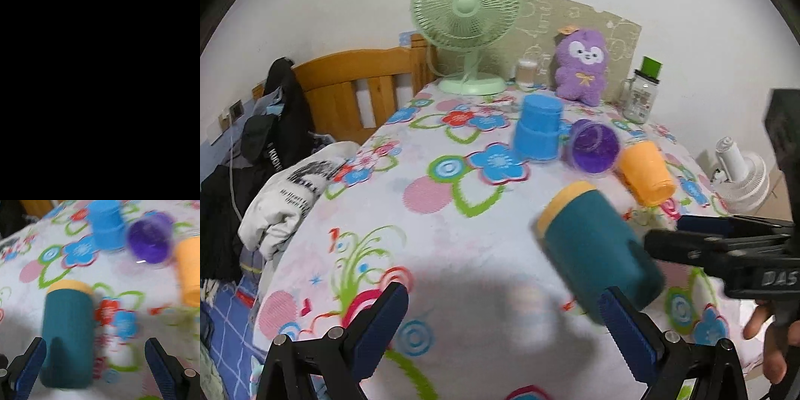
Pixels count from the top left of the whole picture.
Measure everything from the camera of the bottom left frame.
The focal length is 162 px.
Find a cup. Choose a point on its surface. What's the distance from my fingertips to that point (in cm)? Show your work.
Where the fingertips would meet: at (96, 342), depth ≈ 12.9 cm
Cup: at (67, 336), depth ≈ 14.2 cm
Ahead = object depth − fingertip depth = 14.2 − 12.9 = 1.3 cm
Right of the fingertips ≈ -2.6 cm
Down from the fingertips ≈ -0.2 cm
Straight-line distance = √(ahead² + right² + down²) = √(1.3² + (-2.6)² + (-0.2)²) = 2.9 cm
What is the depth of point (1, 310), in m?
0.260
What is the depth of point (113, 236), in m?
0.242
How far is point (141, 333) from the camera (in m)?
0.185
